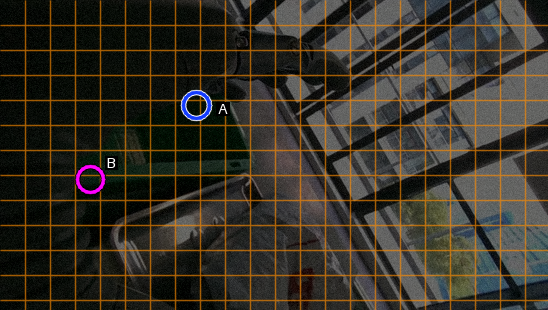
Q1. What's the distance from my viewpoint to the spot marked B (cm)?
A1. 20.3 centimeters

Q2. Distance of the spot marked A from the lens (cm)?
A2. 43.6 centimeters

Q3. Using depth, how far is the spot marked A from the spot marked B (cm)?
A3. 25.3 centimeters

